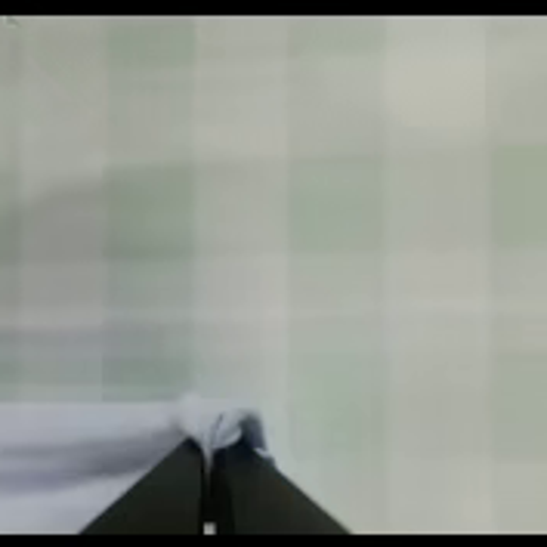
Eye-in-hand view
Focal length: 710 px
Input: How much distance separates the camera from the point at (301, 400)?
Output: The point at (301, 400) has a depth from the camera of 28.7 cm.
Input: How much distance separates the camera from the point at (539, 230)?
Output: The point at (539, 230) has a depth from the camera of 28.9 cm.
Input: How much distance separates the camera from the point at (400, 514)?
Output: The point at (400, 514) has a depth from the camera of 27.8 cm.
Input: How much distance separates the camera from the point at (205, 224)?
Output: The point at (205, 224) has a depth from the camera of 30.0 cm.
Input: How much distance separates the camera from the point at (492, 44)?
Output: The point at (492, 44) has a depth from the camera of 30.0 cm.
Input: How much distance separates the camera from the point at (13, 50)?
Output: The point at (13, 50) has a depth from the camera of 32.1 cm.
